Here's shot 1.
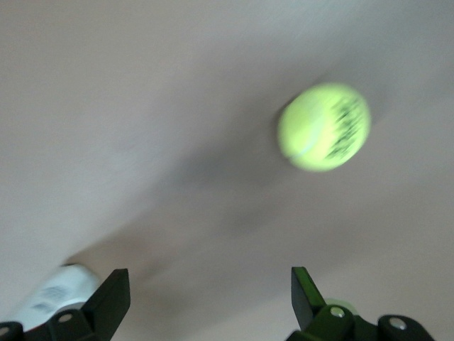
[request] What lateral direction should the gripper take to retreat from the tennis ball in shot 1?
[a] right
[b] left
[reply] b
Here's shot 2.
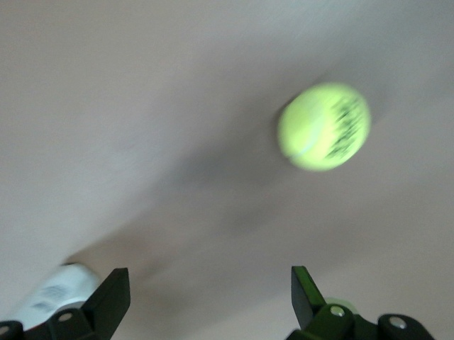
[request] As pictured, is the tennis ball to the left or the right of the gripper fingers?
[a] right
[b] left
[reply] a
